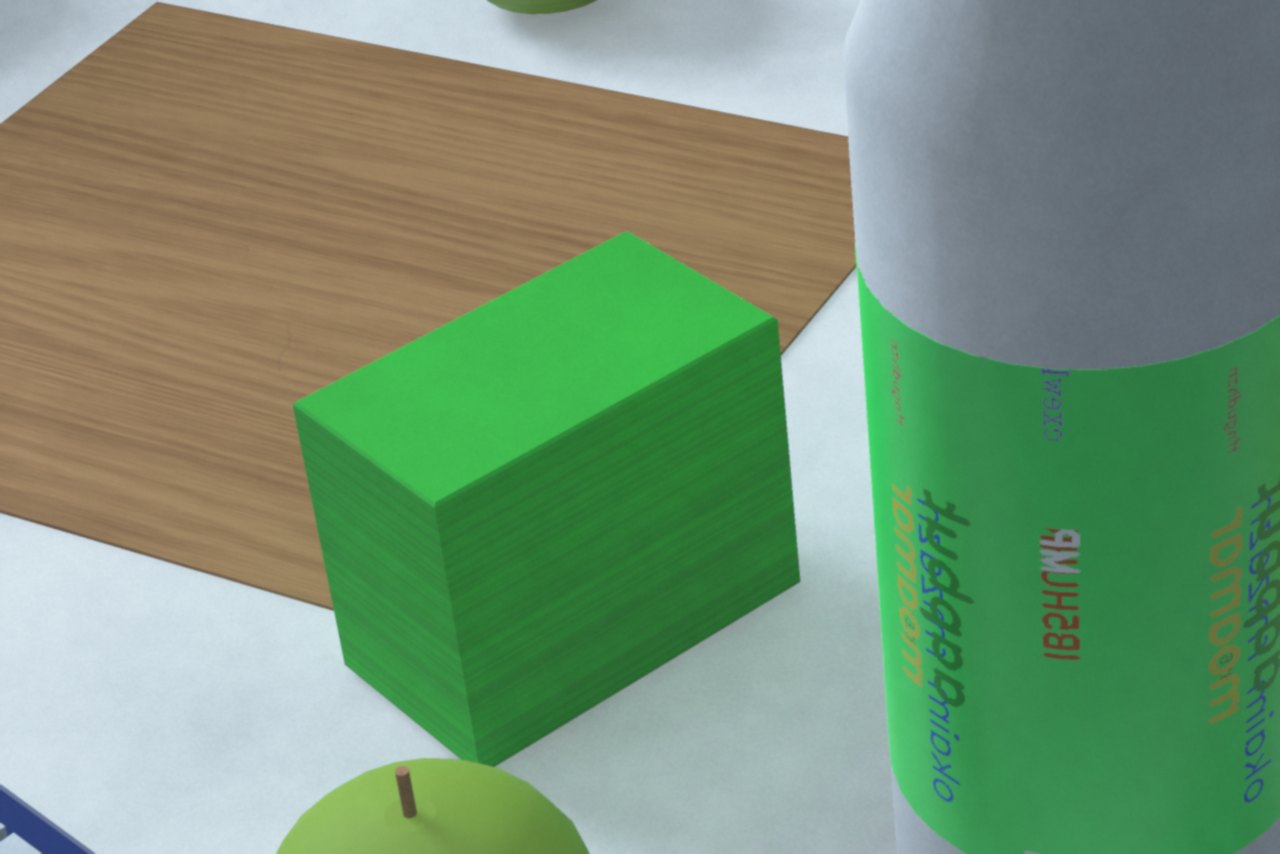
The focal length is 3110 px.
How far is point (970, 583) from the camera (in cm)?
51.2
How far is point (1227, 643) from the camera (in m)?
0.52
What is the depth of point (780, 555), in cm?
67.0
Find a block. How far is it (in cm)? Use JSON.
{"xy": [553, 495], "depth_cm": 61.7}
